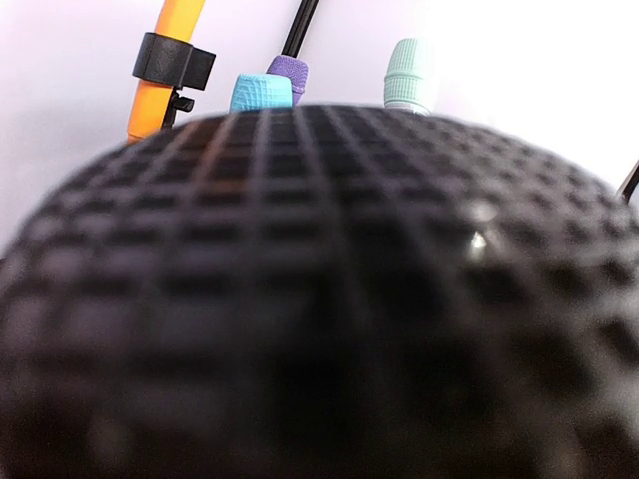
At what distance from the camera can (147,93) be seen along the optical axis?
0.24 metres

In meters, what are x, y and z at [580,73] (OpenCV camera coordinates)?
(0.569, -0.354, 0.504)

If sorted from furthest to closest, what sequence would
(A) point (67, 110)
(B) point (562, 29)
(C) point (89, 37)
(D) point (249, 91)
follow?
1. (B) point (562, 29)
2. (A) point (67, 110)
3. (C) point (89, 37)
4. (D) point (249, 91)

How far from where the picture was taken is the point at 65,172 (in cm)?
42.1

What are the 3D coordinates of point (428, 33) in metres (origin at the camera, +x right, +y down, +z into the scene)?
(0.258, -0.454, 0.625)

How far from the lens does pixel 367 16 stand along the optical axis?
0.67 m

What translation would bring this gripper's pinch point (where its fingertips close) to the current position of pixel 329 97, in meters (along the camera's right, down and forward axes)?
(0.043, -0.399, 0.682)

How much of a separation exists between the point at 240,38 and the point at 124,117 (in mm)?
298

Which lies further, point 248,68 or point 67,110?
point 248,68

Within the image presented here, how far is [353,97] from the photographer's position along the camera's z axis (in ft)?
2.45

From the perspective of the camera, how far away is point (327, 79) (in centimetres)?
76.1

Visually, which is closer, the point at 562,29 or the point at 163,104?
the point at 163,104

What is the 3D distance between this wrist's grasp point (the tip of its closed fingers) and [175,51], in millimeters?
273

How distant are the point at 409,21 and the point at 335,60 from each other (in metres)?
0.20

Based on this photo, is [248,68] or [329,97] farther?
[329,97]

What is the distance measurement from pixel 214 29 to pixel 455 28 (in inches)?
19.69

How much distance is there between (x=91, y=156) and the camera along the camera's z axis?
17.89 inches

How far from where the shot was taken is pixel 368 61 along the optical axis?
0.70 metres

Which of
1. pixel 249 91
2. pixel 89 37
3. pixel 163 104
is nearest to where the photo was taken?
pixel 249 91

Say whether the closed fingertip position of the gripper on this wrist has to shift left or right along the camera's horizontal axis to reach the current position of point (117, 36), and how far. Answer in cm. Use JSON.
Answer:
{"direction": "left", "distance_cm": 28.1}

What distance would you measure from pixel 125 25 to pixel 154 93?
267 millimetres

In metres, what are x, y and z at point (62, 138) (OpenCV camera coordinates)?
(-0.359, -0.148, 0.389)

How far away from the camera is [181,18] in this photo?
0.22 meters

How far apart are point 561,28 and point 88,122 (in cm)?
90.9

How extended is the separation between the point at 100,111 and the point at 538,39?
0.84 m

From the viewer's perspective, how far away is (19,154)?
335mm
